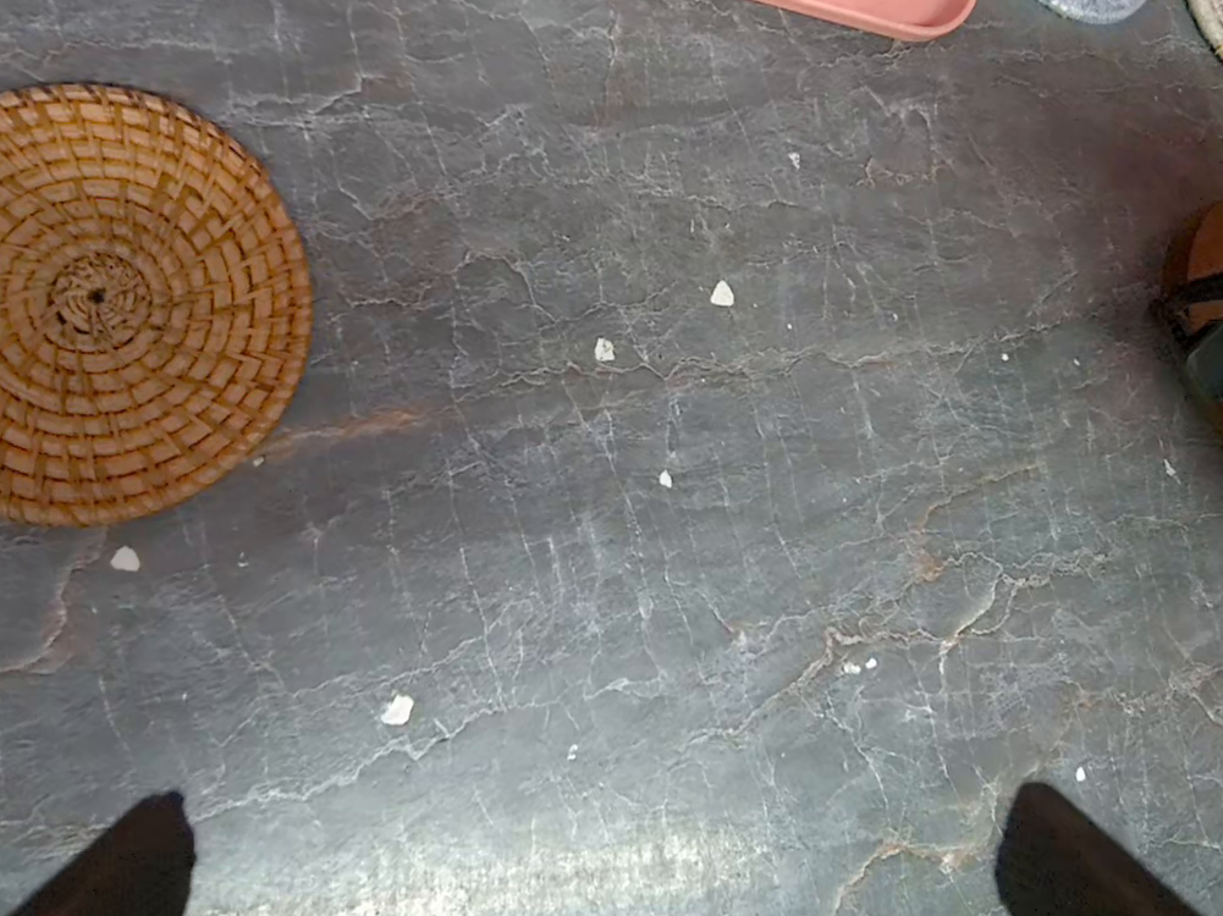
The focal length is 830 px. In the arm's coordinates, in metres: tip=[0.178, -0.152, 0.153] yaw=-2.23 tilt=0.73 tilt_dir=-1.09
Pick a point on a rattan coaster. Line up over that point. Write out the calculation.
Rattan coaster: at (69, 299)
Spot straight below the gripper: (401, 658)
Offset right in the picture: about -0.087 m
Offset up in the picture: about 0.087 m
Picture right, in the arm's axes = (cos(yaw), sin(yaw)) = (cos(-2.23), sin(-2.23)) = (-0.612, -0.790)
Picture up, in the arm's axes = (-sin(yaw), cos(yaw)) = (0.790, -0.612)
Move = offset right * picture right + offset up * picture up = -0.087 * (-0.612, -0.790) + 0.087 * (0.790, -0.612) = (0.122, 0.015) m
New position = tip + move = (0.178, -0.152) + (0.122, 0.015) = (0.300, -0.137) m
Distance to move = sqrt(0.122^2 + 0.015^2) = 0.123 m
Lined up already (within 0.02 m)? 0.123 >= 0.02, so no
